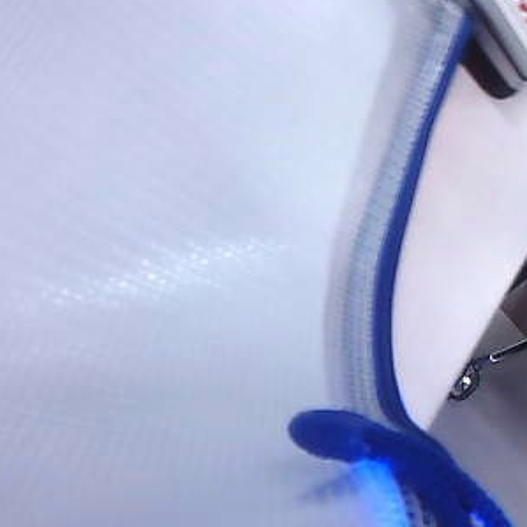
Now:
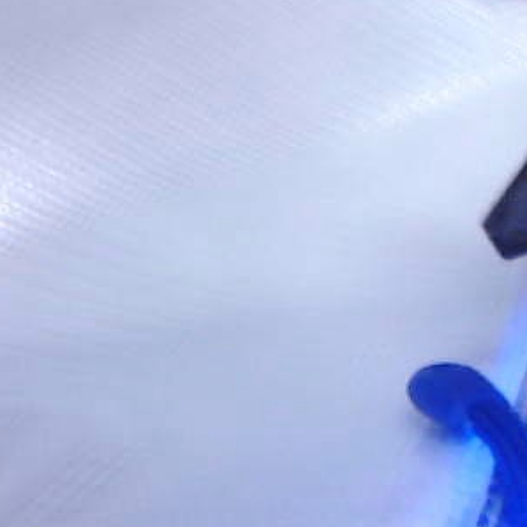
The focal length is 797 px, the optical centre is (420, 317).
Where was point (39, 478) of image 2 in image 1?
out of view
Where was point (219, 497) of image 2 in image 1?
out of view
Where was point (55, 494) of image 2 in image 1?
out of view
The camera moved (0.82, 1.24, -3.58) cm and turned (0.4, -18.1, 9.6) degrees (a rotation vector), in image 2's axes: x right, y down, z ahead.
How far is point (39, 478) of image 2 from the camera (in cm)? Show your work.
Same point in image 1: out of view, so can't triangulate
Estimated depth ≈ 20.4 cm
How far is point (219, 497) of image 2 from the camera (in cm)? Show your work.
Same point in image 1: out of view, so can't triangulate
Estimated depth ≈ 21.4 cm
